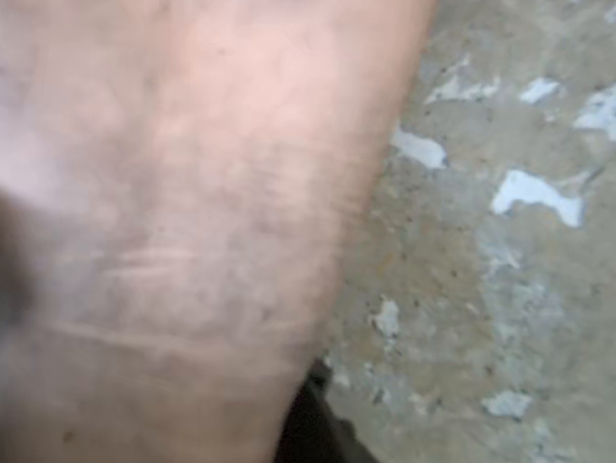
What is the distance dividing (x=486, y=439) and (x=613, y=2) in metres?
0.086

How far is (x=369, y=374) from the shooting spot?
13.6 centimetres

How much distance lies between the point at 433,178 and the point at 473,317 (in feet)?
0.092

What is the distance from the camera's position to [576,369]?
139mm

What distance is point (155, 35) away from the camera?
0.206 feet

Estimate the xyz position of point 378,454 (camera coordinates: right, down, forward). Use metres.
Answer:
(0.013, 0.043, 0.138)

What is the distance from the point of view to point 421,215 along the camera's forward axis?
13.4cm

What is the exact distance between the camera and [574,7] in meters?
0.131

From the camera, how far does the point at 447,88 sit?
0.430ft

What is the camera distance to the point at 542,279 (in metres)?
0.136

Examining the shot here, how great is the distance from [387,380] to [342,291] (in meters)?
0.019

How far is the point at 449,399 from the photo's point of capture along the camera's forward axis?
0.138 metres

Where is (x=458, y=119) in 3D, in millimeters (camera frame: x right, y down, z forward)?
(30, -23, 132)

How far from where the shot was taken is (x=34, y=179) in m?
0.061

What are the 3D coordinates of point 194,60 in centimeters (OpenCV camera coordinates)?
(-1.3, -1.9, 6.6)
